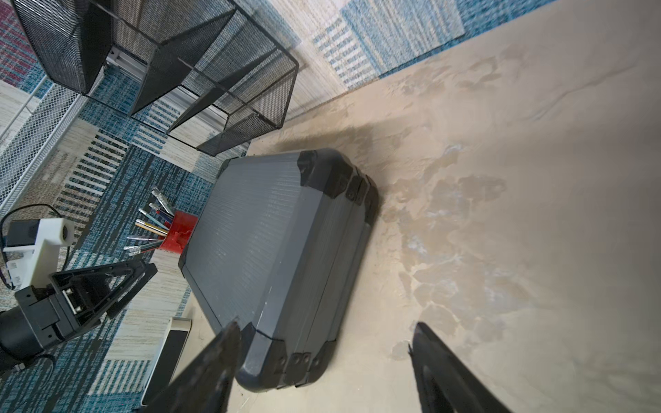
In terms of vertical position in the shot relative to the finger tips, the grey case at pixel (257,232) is further up.
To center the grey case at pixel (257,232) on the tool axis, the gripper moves 8 cm to the left and 6 cm down.
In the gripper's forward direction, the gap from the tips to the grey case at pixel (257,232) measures 16 cm.
